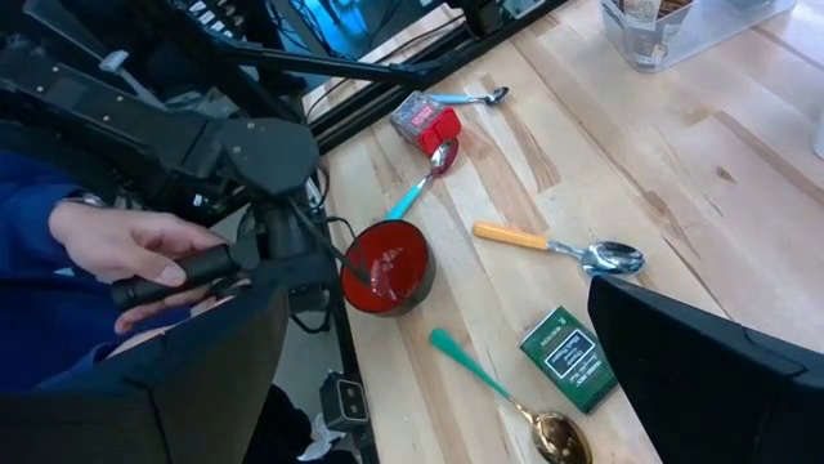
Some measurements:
What's the depth of the spoon at (559, 438) in this frame? Report lengths in cm.
36.0 centimeters.

In the wrist image, what vertical offset does the spoon at (559, 438) have from the end effector's pointing axis? Report lengths in cm.
Down 24.1 centimeters.

